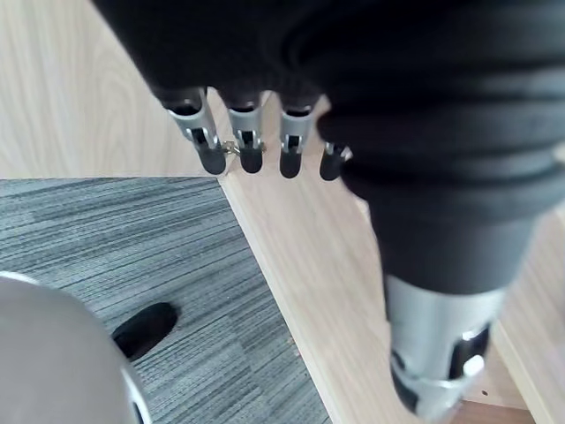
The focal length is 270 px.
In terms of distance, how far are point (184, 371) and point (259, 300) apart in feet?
0.674

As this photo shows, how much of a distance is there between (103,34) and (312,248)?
1.761 ft

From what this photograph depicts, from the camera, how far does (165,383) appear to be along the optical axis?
0.499 metres

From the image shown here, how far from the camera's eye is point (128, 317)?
510mm

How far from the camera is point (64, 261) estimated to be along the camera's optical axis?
49.5 centimetres

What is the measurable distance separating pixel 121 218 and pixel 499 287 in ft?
2.136

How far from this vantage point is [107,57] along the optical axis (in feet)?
0.927

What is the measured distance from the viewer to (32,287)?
0.580ft

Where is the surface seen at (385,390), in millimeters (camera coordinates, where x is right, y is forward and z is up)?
(220, 616, -399)

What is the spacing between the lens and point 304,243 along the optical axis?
66.3 centimetres

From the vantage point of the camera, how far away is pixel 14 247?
467 millimetres

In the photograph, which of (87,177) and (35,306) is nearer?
(35,306)

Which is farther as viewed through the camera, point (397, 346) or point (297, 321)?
point (297, 321)

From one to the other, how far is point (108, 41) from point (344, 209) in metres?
0.618

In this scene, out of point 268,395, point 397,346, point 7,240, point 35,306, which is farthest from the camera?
point 268,395

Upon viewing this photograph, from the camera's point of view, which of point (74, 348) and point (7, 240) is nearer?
point (74, 348)

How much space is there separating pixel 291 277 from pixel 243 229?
17.5cm

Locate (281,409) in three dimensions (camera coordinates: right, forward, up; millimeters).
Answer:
(-19, 575, -412)

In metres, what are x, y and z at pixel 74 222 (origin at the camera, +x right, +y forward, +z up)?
(-0.422, 0.525, -0.008)

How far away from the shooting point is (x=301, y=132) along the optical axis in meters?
0.127

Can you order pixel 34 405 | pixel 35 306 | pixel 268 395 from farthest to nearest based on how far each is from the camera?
pixel 268 395 → pixel 35 306 → pixel 34 405

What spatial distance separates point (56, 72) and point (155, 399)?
524 mm

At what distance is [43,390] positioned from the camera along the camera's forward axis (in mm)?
136
